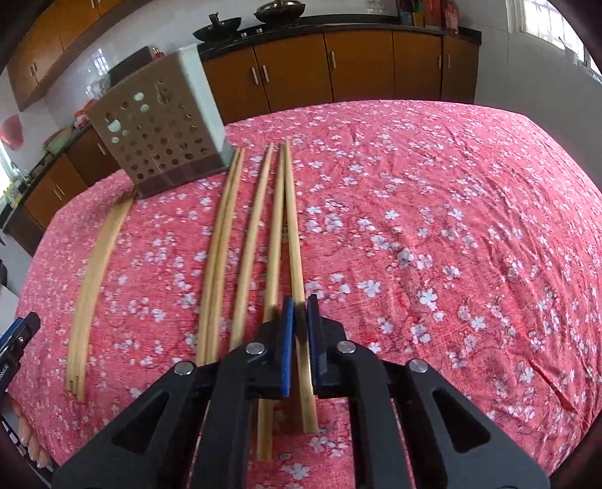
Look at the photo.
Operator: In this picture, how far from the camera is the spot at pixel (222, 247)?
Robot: roughly 6.6 in
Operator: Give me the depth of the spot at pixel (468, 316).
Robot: roughly 4.3 in
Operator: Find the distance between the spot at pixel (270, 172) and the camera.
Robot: roughly 8.7 in
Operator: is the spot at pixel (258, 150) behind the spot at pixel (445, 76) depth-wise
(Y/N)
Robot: N
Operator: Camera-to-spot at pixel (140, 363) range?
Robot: roughly 4.8 in
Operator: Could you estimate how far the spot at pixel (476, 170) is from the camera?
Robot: roughly 7.3 in
